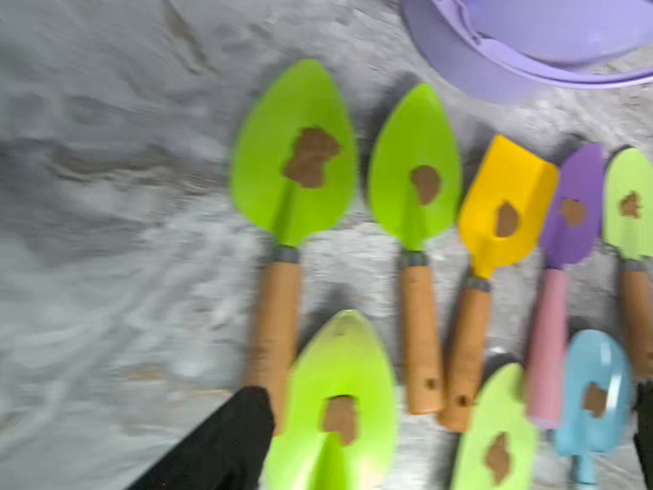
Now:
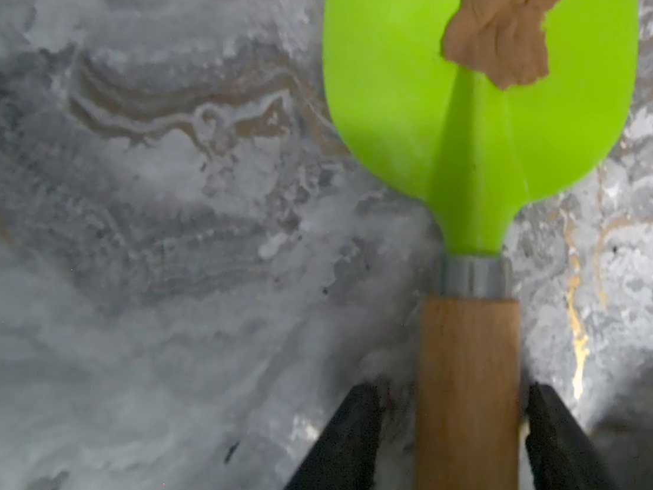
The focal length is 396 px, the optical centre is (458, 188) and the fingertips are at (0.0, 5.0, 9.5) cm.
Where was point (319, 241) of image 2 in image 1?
[174, 232]
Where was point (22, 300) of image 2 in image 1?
out of view
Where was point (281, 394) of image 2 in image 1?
[146, 304]
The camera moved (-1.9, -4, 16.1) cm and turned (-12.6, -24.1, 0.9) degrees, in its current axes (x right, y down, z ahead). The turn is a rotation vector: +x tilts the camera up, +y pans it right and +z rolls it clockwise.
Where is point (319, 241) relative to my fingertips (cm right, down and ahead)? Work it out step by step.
Same point in image 1: (174, 232)
Lens distortion: small
Without the rotation = (174, 232) rotated by (12.6, 24.1, -0.9) degrees = (378, 146)
Parallax in y = 146 − 241 = -95 px
Pixels from centre = 146 − 188 = -42 px
Depth = (focal length × move down − pixels from centre × move ahead) ÷ parallax = (396 × (-4) − (-42) × 16.1) ÷ (-95) = (-1584 − (-676.2)) ÷ (-95) = -907.8 ÷ (-95) = 9.6 cm
Right of the camera = (x − centre x) × depth ÷ focal length = (319 − 458) × 9.6 ÷ 396 = -3.4 cm
Down from the camera = (y − centre y) × depth ÷ focal length = (241 − 188) × 9.6 ÷ 396 = 1.3 cm
From the fingertips = (right, down, depth) − fingertips = (-3.4, 1.3, 9.6) − (0.0, 5.0, 9.5) = (-3.4, -3.7, 0.1) cm
Between the fingers? no
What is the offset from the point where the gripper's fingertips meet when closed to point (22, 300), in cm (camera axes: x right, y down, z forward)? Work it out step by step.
Same point in image 1: out of view, so can't triangulate
Estimated depth ≈ 9.1 cm
Right of the camera = (x − centre x) × depth ÷ focal length = (22 − 458) × 9.1 ÷ 396 = -10.0 cm
Down from the camera = (y − centre y) × depth ÷ focal length = (300 − 188) × 9.1 ÷ 396 = 2.6 cm
From the fingertips = (right, down, depth) − fingertips = (-10.0, 2.6, 9.1) − (0.0, 5.0, 9.5) = (-10.0, -2.4, -0.4) cm
Between the fingers? no
